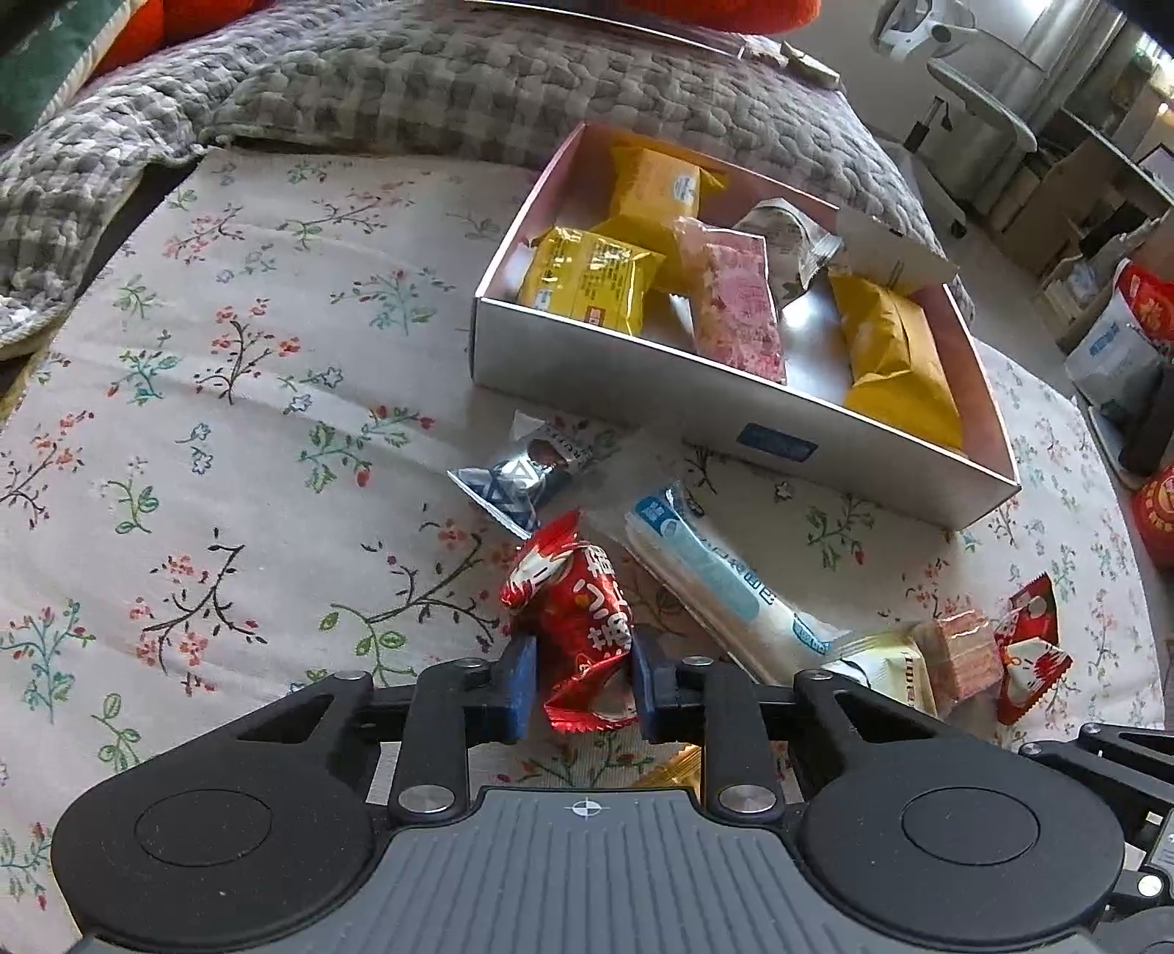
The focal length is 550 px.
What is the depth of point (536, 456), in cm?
17.9
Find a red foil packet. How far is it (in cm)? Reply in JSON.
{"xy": [560, 588], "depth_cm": 13.6}
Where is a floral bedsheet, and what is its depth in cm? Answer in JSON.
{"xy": [230, 511], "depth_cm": 16.3}
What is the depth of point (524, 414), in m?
0.199
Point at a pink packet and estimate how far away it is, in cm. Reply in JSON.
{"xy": [735, 323], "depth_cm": 21.0}
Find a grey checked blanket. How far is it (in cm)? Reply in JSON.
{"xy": [450, 78], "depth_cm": 25.4}
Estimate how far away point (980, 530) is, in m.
0.237
